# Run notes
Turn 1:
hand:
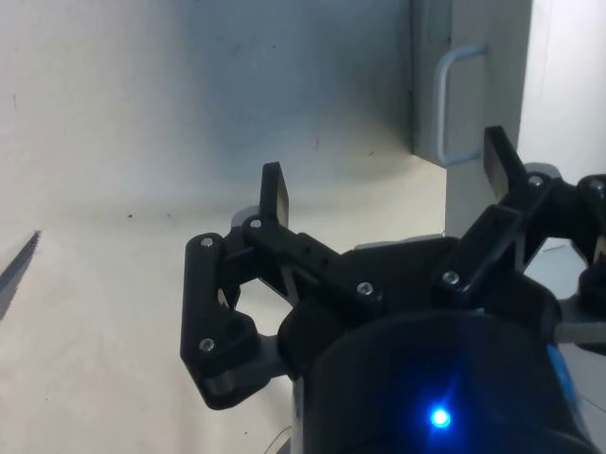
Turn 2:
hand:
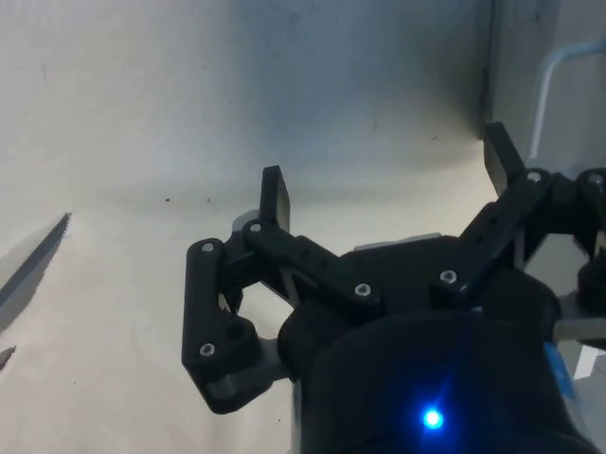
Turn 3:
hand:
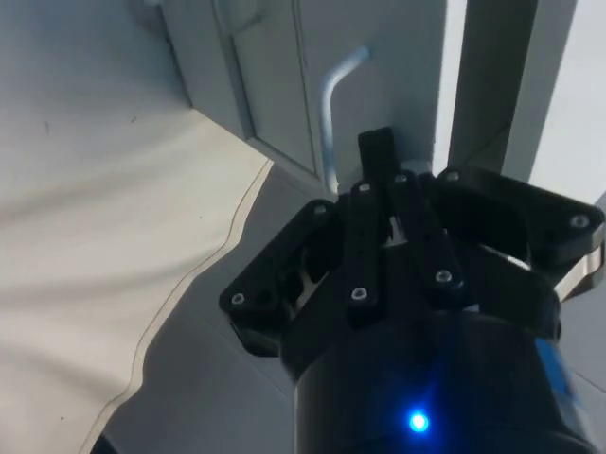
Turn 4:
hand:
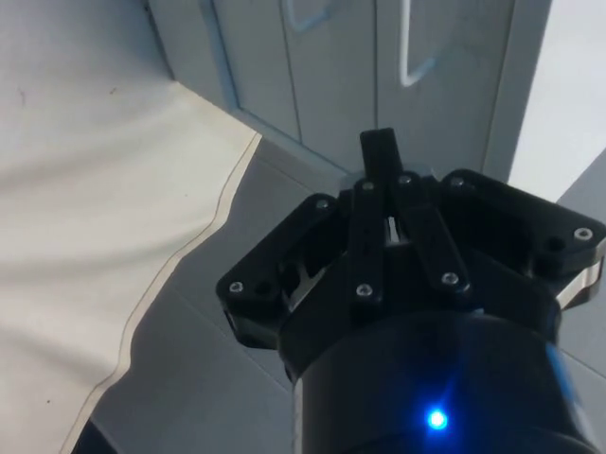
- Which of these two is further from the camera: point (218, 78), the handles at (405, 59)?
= point (218, 78)
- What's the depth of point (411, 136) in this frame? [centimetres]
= 34.0
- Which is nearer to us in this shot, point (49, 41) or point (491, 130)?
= point (491, 130)
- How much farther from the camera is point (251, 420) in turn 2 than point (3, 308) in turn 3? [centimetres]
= 11.2
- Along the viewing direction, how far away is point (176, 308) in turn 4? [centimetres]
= 146.4
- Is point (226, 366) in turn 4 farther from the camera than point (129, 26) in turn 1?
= Yes.
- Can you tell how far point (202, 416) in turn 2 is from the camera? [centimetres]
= 59.4
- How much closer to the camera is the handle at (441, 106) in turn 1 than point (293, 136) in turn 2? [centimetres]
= 13.9
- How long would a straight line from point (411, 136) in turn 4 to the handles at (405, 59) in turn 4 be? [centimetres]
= 7.4
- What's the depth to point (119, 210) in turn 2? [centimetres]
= 43.1
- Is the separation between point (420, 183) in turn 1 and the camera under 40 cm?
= No.
